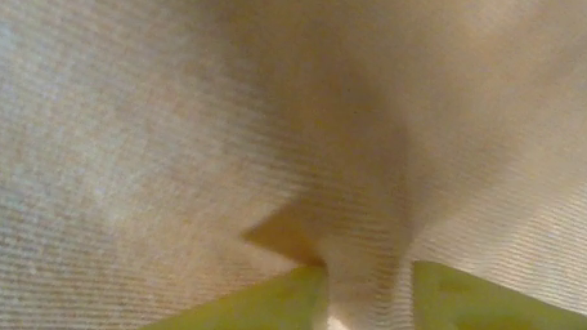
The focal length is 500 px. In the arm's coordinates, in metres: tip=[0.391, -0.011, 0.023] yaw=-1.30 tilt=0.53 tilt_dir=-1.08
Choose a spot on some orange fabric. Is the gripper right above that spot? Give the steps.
Orange fabric: pixel (367, 308)
Where the gripper would land: (357, 276)
Offset right in the picture ≈ 0.003 m
Offset up in the picture ≈ -0.009 m
Picture right, in the arm's axes = (cos(yaw), sin(yaw)) = (cos(-1.30), sin(-1.30)) = (0.267, -0.964)
Picture up, in the arm's axes = (-sin(yaw), cos(yaw)) = (0.964, 0.267)
Move = offset right × picture right + offset up × picture up = 0.003 × (0.267, -0.964) + (-0.009) × (0.964, 0.267) = (-0.008, -0.005) m
New position = tip + move = (0.391, -0.011) + (-0.008, -0.005) = (0.383, -0.016) m
Distance to move = √((-0.008)² + (-0.005)²) = 0.009 m
Lined up (within 0.02 m)? 0.009 < 0.02, so yes
